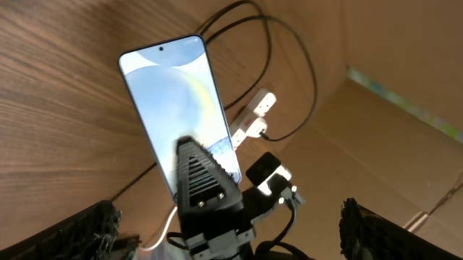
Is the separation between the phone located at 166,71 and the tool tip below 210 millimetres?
yes
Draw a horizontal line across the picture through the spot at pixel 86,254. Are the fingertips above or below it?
above
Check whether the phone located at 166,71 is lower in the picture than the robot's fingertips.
no
